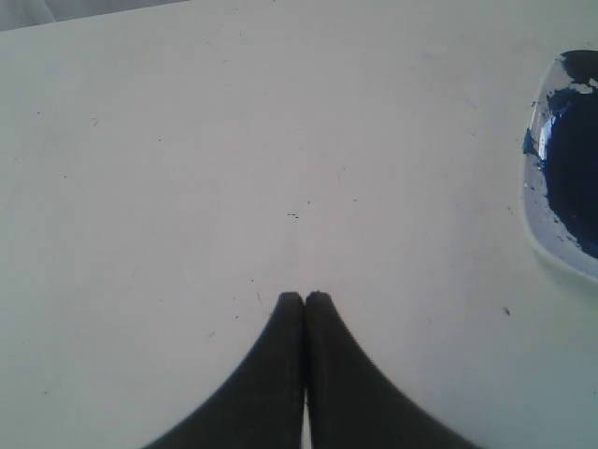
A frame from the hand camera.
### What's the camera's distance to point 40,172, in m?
0.417 meters

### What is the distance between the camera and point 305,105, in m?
0.431 meters

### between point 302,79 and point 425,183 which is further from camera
point 302,79

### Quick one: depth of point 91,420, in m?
0.248 meters

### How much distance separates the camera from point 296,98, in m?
0.441 meters

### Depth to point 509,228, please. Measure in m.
0.294 meters

